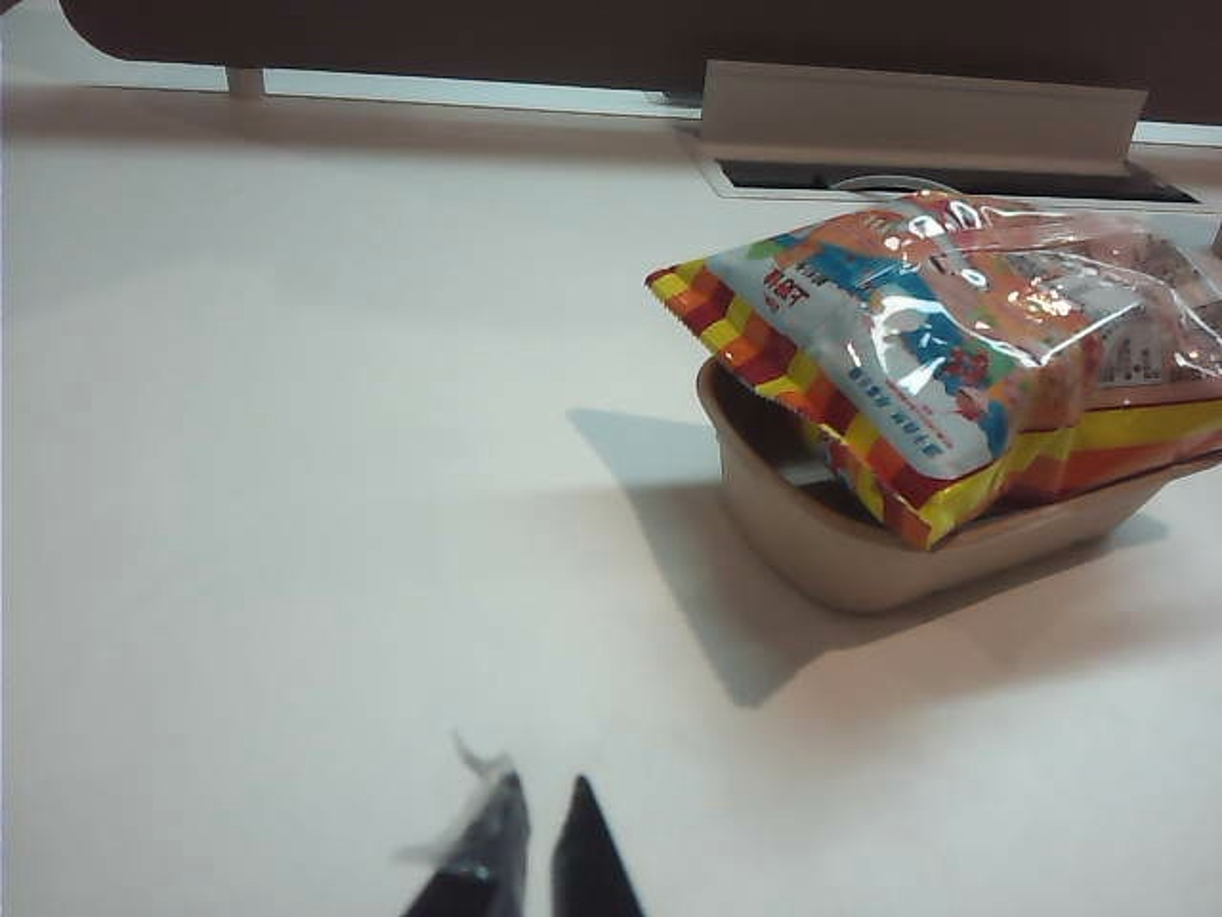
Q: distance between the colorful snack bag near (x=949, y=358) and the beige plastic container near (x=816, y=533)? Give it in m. ~0.061 metres
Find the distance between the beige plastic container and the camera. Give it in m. ~0.252 metres
